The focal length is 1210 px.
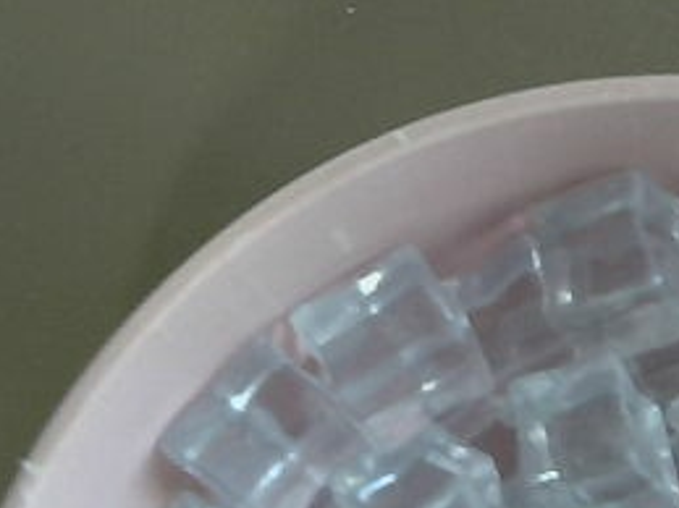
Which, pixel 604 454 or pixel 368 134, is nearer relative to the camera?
pixel 604 454

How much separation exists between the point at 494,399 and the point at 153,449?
0.056m

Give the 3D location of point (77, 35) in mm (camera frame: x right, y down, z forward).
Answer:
(-60, -50, 283)

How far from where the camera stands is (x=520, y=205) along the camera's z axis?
0.193 metres

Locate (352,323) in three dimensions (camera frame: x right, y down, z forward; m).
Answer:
(0.002, 0.011, 0.199)

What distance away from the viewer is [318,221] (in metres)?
0.178

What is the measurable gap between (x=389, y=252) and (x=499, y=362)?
26 mm

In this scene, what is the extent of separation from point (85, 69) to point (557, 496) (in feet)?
0.487

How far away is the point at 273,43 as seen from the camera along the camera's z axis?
27.6cm

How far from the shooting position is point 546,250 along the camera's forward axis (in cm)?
19.6

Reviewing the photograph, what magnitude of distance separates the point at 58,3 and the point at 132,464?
0.133 metres

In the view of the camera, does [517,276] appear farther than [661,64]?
No

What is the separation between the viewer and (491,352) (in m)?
0.201

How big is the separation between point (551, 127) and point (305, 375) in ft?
0.196

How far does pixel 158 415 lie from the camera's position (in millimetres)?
192

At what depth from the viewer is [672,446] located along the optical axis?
0.200 m

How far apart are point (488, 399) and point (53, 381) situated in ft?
0.372

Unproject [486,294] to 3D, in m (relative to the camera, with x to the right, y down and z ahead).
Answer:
(0.024, 0.007, 0.200)

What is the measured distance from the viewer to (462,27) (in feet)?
0.887

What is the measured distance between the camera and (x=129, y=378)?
0.591 feet
